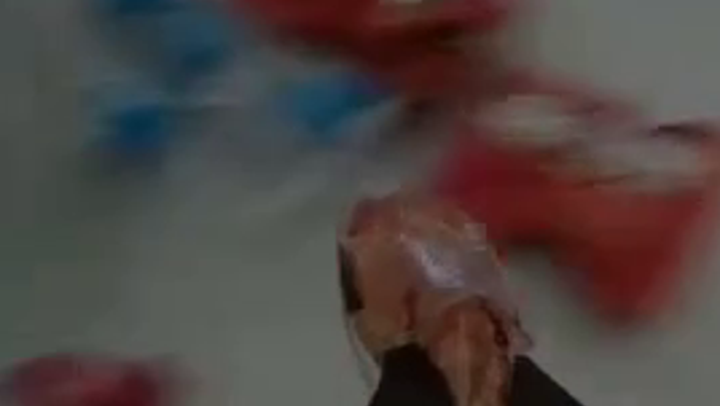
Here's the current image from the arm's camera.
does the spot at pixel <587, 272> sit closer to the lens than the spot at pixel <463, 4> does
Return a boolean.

true

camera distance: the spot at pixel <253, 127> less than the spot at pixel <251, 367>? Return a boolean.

false

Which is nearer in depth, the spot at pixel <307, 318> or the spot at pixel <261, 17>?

the spot at pixel <307, 318>

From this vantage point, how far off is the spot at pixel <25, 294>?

22.5 centimeters

